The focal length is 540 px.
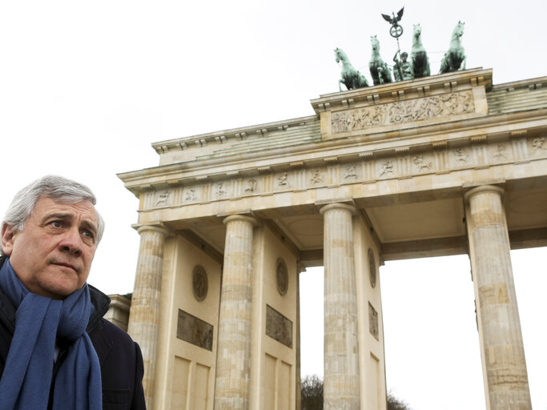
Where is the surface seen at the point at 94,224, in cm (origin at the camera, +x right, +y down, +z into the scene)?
(-80, 9, 239)

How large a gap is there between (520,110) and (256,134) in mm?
11074

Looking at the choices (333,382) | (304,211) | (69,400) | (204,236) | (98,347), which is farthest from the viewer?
(204,236)

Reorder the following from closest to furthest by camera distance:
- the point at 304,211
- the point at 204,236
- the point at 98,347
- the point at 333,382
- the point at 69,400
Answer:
the point at 69,400 < the point at 98,347 < the point at 333,382 < the point at 304,211 < the point at 204,236

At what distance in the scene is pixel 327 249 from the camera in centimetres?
2092

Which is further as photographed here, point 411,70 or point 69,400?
point 411,70

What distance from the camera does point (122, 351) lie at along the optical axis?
243 centimetres

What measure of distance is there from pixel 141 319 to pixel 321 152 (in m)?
10.2

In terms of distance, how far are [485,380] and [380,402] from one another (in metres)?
5.12

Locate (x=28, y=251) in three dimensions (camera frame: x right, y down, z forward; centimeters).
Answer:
(-100, 19, 217)

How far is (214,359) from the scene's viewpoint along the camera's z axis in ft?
86.7

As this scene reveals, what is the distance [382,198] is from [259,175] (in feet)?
17.2

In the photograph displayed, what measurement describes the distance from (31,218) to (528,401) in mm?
18114

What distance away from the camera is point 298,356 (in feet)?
85.5

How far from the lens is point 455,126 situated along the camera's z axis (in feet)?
67.3

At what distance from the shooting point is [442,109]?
2210 cm

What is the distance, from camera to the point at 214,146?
85.2 ft

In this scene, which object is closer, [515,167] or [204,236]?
[515,167]

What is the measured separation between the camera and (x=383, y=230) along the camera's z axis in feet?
87.0

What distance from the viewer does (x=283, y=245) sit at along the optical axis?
26.5 meters

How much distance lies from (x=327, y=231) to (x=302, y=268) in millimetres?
8013

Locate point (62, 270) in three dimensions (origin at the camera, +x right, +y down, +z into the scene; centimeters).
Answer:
(-86, 26, 216)

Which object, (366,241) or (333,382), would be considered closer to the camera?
(333,382)
